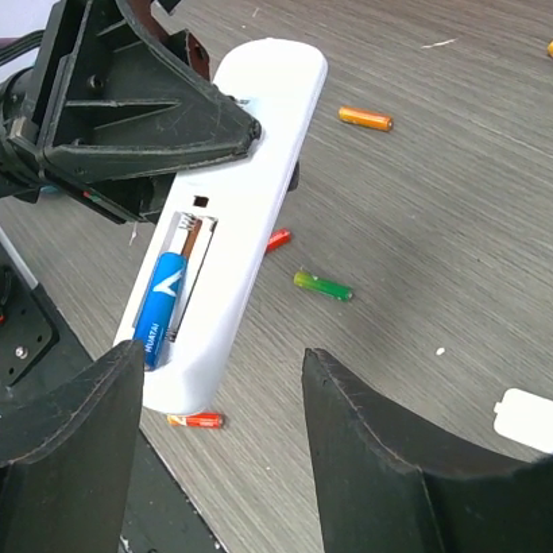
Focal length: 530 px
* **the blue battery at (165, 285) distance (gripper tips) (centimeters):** 4.2
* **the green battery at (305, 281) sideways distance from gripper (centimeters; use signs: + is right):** +5.5
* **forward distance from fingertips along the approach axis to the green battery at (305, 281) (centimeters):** 16.4
